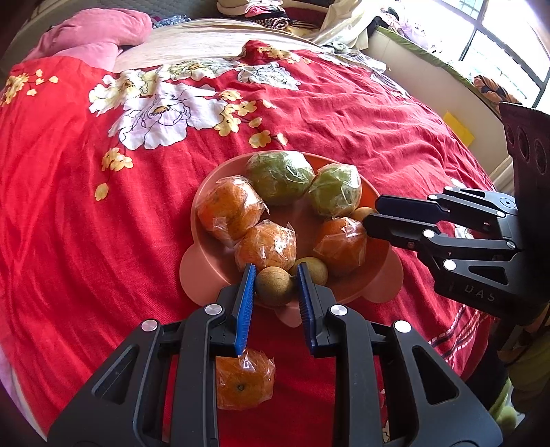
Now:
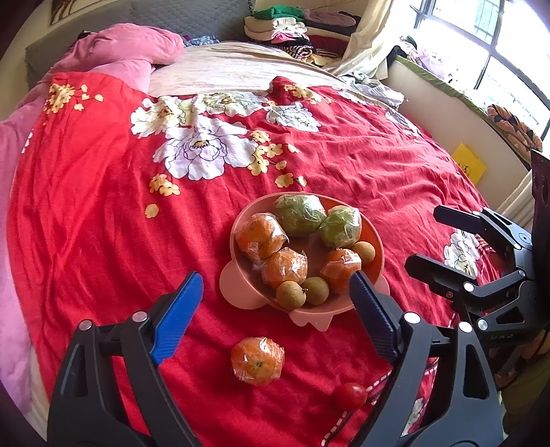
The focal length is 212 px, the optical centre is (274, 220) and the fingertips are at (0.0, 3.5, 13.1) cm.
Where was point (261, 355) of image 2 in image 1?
[243, 374]
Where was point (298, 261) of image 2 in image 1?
[284, 238]
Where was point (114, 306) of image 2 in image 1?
[70, 314]
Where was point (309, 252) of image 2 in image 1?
[296, 225]
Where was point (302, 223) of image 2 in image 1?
[284, 186]
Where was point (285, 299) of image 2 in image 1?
[265, 293]
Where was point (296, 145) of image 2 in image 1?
[272, 101]
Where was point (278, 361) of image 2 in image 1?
[267, 380]
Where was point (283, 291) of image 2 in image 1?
[262, 282]
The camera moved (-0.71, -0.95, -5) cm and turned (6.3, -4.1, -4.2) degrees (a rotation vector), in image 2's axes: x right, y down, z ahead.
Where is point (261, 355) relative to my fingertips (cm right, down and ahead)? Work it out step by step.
Match in image 1: (243, 374)
Lens distortion: too large to triangulate
Estimated depth ≈ 12.8 cm
Right of the camera ≈ -0.9 cm
Down from the camera ≈ 9.6 cm
From the fingertips = (right, down, depth) − fingertips = (-0.9, 9.6, 12.8) − (0.0, 3.5, 13.1) = (-0.9, 6.1, -0.3) cm
Between the fingers? no
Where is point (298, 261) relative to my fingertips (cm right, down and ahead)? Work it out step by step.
Match in image 1: (284, 238)
Lens distortion: small
Corrected for the turn = (284, 238) rotated by (-6.3, 4.1, 4.2) degrees = (297, 263)
Parallax in y = 263 − 261 = 2 px, too small to triangulate
Estimated depth ≈ 17.9 cm
Right of the camera ≈ 2.1 cm
Down from the camera ≈ 3.6 cm
From the fingertips = (right, down, depth) − fingertips = (2.1, 3.6, 17.9) − (0.0, 3.5, 13.1) = (2.1, 0.1, 4.8) cm
Between the fingers? no
